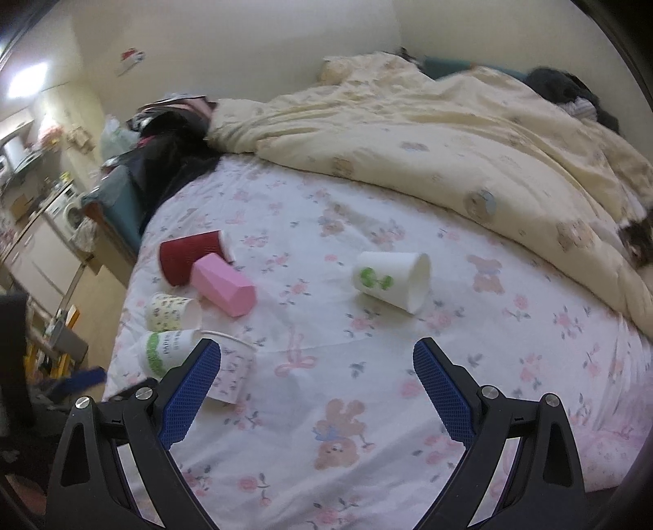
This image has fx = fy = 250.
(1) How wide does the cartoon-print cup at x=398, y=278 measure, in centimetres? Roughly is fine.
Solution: The cartoon-print cup at x=398, y=278 measures 6 centimetres across.
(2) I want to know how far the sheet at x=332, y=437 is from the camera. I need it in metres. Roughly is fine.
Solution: Relative to the camera, the sheet at x=332, y=437 sits at a depth of 0.21 metres.
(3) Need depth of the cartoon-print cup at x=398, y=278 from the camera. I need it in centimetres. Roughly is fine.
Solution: The distance from the camera to the cartoon-print cup at x=398, y=278 is 25 centimetres.
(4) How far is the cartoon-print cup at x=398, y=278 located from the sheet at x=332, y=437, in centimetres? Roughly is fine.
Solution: The estimated distance from the sheet at x=332, y=437 to the cartoon-print cup at x=398, y=278 is 18 centimetres.
